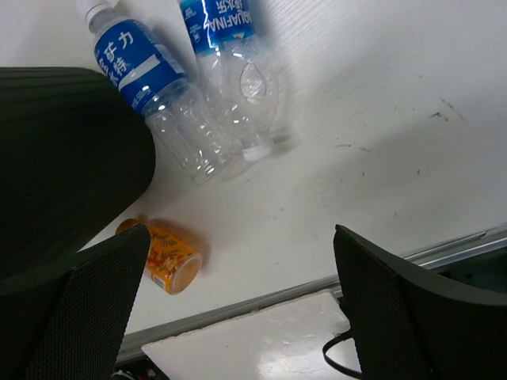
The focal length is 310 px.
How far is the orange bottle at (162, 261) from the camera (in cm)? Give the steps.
Physical size: about 5.7 cm
Edges: (151, 277), (179, 239)
Apparent size = sqrt((179 - 151)^2 + (277 - 239)^2) = 47 px
Distance = focal length * physical size / apparent size = 310 * 5.7 / 47 = 37.6 cm
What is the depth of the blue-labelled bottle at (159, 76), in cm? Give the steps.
Physical size: about 6.1 cm
Edges: (128, 101), (178, 62)
Apparent size = sqrt((178 - 128)^2 + (101 - 62)^2) = 63 px
Distance = focal length * physical size / apparent size = 310 * 6.1 / 63 = 30.0 cm
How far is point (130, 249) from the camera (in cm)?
12.6
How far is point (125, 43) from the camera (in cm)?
27.4
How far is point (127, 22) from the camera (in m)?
0.280
